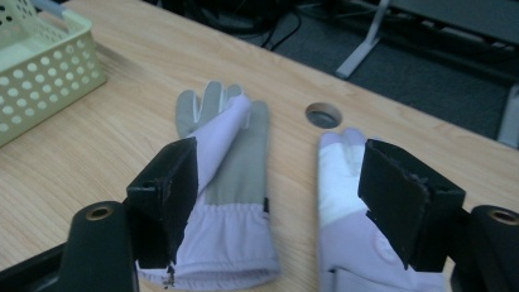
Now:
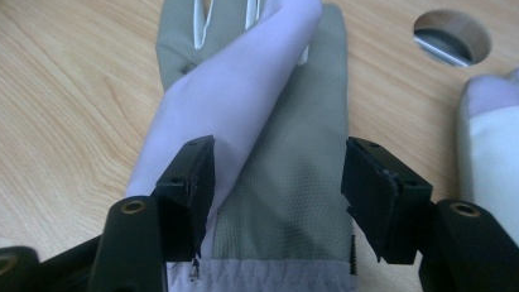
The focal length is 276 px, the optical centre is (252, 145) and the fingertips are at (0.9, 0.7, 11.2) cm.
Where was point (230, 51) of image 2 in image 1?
[212, 122]
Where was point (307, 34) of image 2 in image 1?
[244, 115]
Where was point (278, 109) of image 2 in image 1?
[232, 148]
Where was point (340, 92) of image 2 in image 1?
[263, 141]
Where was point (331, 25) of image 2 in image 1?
[260, 110]
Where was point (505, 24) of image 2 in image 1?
[350, 109]
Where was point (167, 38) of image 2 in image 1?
[181, 117]
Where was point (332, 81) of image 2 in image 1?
[259, 136]
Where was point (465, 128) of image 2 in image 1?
[318, 153]
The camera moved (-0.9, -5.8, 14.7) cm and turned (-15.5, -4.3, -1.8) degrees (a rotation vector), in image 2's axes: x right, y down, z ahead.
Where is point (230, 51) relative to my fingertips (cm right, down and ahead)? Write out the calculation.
In image 1: (212, 122)
Lens distortion: small
With the camera's turn undone = (212, 122) rotated by (15.5, 4.3, 1.8) degrees = (233, 43)
Parallax in y = 43 - 51 = -8 px, too small to triangulate
Depth by eye ≈ 10.2 cm
Right of the camera = (x - centre x) · depth / focal length = (230 - 252) · 10.2 / 276 = -0.8 cm
Down from the camera = (y - centre y) · depth / focal length = (51 - 145) · 10.2 / 276 = -3.5 cm
From the fingertips = (right, down, depth) - fingertips = (-0.8, -3.5, 10.2) - (0.9, 0.7, 11.2) = (-1.7, -4.2, -1.0) cm
Between the fingers? no
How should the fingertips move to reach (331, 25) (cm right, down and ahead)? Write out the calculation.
In image 1: (260, 110)
Lens distortion: small
With the camera's turn undone = (260, 110) rotated by (15.5, 4.3, 1.8) degrees = (285, 30)
Parallax in x = 285 - 331 = -46 px
Pixels from centre = 285 - 252 = 33 px
Depth = (focal length · move right - pixels from centre · move ahead) / parallax = (276 · (-0.9) - 33 · 14.7) / (-46) = (-248.4 - 485.1) / (-46) = -733.5 / (-46) = 15.9 cm
Right of the camera = (x - centre x) · depth / focal length = (331 - 252) · 15.9 / 276 = 4.6 cm
Down from the camera = (y - centre y) · depth / focal length = (25 - 145) · 15.9 / 276 = -6.9 cm
From the fingertips = (right, down, depth) - fingertips = (4.6, -6.9, 15.9) - (0.9, 0.7, 11.2) = (3.7, -7.6, 4.7) cm
Between the fingers? no
